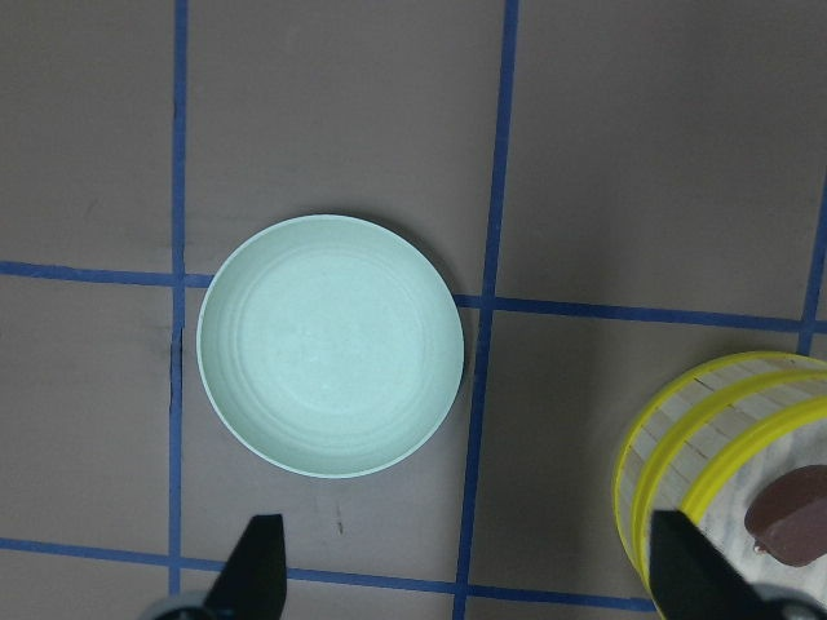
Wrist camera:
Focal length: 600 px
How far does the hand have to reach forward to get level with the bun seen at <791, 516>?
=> About 19.6 centimetres.
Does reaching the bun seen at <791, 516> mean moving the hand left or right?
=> Right.
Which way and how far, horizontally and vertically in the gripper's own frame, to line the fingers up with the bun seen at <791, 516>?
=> 21.7 centimetres to the right, 8.9 centimetres down.
